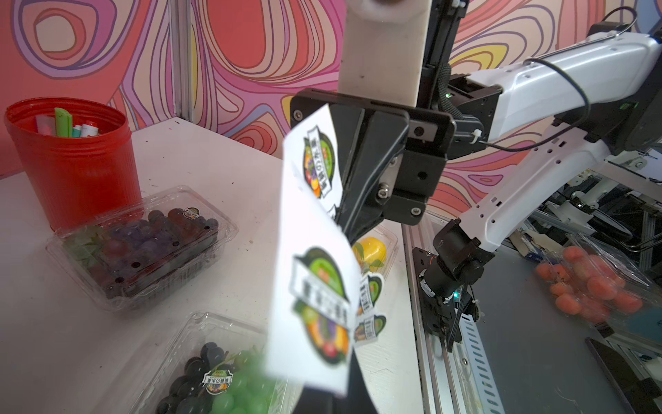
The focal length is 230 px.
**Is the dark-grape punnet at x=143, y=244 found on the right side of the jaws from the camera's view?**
Nope.

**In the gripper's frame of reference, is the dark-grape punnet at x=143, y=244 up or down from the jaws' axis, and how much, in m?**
down 0.085

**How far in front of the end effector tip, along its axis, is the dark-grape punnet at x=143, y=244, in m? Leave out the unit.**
0.172

